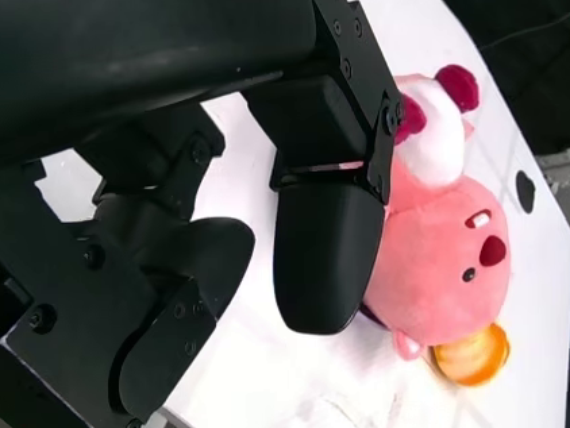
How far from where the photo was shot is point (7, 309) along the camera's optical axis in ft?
0.244

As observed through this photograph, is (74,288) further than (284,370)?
No

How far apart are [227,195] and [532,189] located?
539 mm

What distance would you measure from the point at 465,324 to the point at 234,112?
0.651 feet

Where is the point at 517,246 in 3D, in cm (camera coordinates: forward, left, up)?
(64.1, -28.7, -4.0)

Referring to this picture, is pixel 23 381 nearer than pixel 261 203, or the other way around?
pixel 23 381

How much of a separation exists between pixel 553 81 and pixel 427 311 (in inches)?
30.18

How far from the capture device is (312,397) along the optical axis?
35.0 centimetres

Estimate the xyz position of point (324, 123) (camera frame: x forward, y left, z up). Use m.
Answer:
(0.119, -0.009, 0.020)

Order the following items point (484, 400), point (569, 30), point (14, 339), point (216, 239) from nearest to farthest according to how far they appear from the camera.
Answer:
point (14, 339) → point (216, 239) → point (484, 400) → point (569, 30)

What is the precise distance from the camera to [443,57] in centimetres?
57.7

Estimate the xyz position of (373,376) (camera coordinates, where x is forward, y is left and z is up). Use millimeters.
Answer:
(398, -66, -121)

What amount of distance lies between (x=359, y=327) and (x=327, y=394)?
0.057 meters

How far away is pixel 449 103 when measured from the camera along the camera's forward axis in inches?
12.94

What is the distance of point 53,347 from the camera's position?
0.257 feet

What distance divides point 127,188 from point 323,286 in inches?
1.90

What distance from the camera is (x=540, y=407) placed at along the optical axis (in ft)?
2.025

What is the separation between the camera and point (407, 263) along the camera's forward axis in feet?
1.053

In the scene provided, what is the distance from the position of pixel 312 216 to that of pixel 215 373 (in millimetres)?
200

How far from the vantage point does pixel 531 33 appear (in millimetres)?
861

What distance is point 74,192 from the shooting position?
25.7 cm

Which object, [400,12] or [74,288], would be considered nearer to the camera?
[74,288]

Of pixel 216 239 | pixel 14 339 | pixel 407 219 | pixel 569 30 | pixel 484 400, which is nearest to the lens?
pixel 14 339
